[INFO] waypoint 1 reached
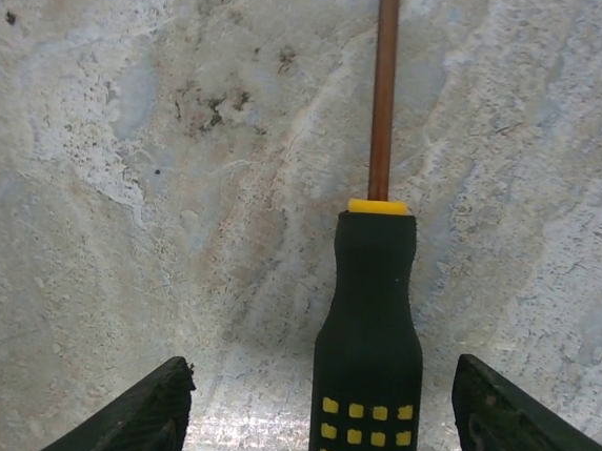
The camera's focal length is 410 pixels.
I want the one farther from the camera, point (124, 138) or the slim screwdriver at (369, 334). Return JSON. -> {"value": "point (124, 138)"}
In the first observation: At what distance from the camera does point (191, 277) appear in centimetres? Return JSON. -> {"value_cm": 11.2}
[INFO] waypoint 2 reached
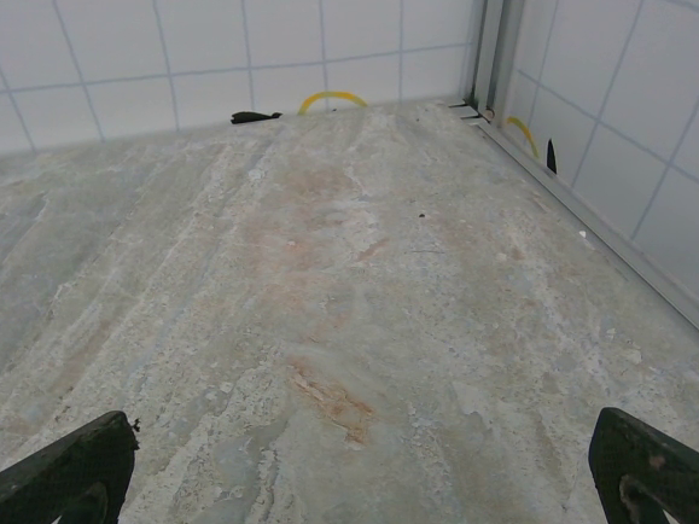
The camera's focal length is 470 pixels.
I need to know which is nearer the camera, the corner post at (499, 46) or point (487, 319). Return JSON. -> {"value": "point (487, 319)"}
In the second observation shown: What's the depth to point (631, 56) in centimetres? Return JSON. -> {"value_cm": 33.7}
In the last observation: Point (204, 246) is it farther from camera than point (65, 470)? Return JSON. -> {"value": true}
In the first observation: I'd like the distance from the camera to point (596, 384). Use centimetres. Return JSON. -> {"value_cm": 10.3}
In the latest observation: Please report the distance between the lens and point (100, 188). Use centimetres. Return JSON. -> {"value_cm": 35.1}
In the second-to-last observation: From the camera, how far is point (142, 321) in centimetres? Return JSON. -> {"value_cm": 11.4}
